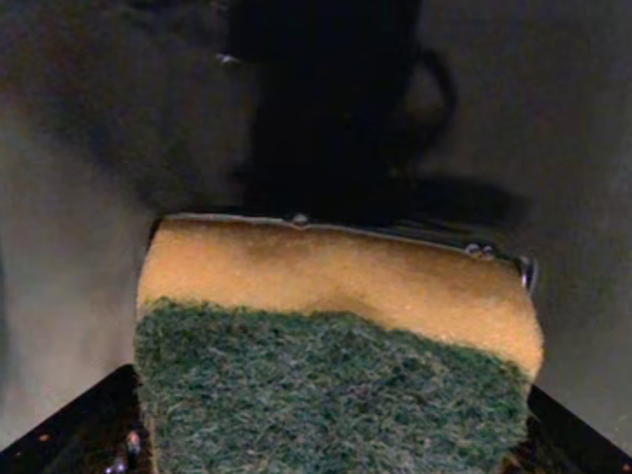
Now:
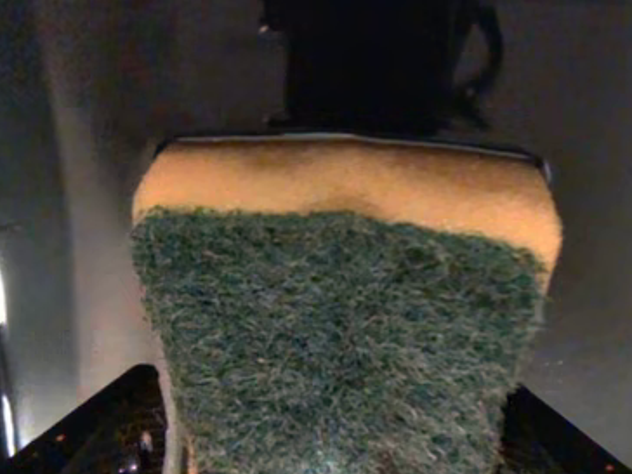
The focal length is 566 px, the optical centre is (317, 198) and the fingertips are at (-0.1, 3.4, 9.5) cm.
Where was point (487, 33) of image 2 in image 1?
[438, 79]
